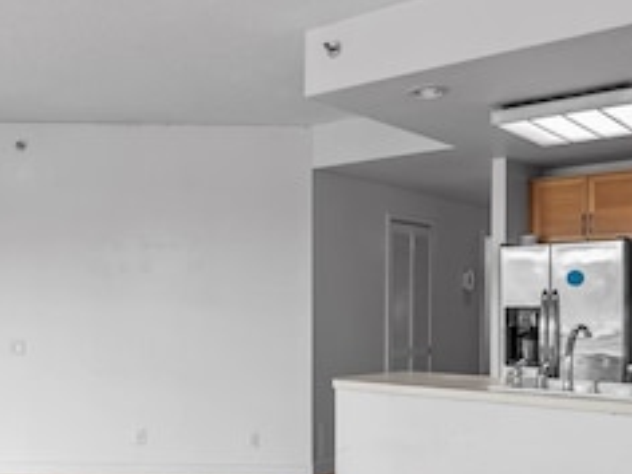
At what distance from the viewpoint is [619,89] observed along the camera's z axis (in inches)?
150

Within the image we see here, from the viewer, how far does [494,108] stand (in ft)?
13.9

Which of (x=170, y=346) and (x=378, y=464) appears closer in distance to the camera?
(x=378, y=464)

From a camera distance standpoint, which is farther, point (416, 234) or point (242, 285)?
point (416, 234)

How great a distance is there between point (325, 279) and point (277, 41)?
2333 millimetres

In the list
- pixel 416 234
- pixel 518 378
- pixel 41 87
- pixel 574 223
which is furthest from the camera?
pixel 416 234

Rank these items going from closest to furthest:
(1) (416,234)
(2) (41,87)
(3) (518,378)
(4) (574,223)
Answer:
(3) (518,378) → (2) (41,87) → (4) (574,223) → (1) (416,234)

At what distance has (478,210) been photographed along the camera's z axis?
8.40 metres

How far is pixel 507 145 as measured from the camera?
522cm

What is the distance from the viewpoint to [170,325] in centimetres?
576

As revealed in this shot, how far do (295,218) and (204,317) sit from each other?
0.99m

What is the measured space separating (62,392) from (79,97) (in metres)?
2.10

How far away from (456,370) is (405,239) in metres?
1.64

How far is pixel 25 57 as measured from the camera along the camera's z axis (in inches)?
168

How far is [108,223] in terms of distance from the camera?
227 inches

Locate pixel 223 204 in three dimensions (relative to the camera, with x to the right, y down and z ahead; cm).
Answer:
(-70, -22, 589)

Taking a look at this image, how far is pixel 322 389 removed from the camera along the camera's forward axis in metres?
5.95

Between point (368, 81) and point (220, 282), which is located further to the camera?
point (220, 282)

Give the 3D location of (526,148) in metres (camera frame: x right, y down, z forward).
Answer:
(1.29, -0.53, 5.28)

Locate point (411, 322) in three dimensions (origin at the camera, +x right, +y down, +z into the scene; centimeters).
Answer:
(81, 77, 714)

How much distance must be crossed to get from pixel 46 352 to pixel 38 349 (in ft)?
0.20

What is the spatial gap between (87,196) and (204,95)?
53.0 inches

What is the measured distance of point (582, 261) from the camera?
5.23 meters
